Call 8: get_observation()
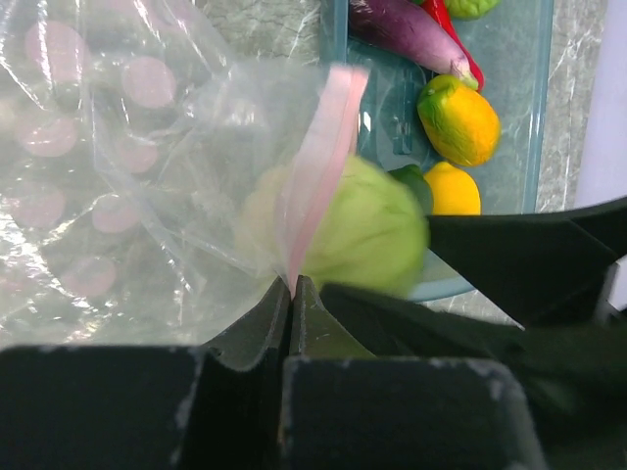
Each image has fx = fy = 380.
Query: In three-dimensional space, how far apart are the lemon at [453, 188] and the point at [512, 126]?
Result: 19.3 centimeters.
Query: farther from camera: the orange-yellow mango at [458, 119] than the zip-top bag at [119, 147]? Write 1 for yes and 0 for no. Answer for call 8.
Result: 1
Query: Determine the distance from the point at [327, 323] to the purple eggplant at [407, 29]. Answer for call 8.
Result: 31.0 centimeters.
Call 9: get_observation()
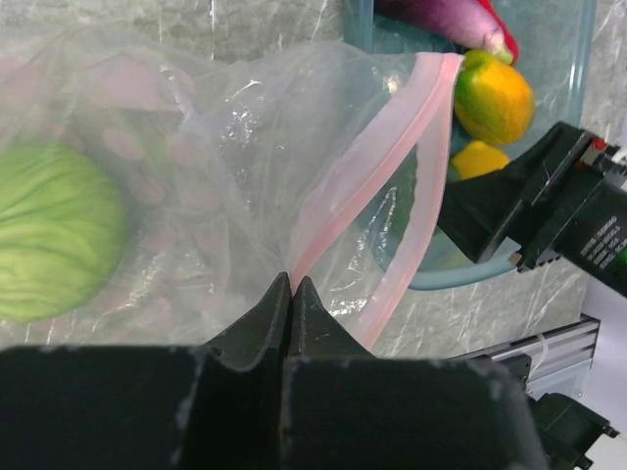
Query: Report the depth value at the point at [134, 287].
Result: 29.7 centimeters.
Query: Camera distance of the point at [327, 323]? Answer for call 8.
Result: 9.5 centimeters.
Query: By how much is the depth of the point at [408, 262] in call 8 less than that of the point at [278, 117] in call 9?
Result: 14.4 centimeters.
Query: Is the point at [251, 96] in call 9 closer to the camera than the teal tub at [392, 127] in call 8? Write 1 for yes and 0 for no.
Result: 1
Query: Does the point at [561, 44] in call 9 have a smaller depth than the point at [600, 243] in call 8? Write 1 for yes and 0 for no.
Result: 0
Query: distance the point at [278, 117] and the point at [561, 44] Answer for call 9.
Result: 37.7 centimeters.
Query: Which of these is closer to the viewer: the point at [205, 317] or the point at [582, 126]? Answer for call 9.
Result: The point at [205, 317].
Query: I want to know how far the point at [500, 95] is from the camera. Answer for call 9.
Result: 33.7 centimeters.
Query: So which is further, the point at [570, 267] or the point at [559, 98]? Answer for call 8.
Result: The point at [559, 98].
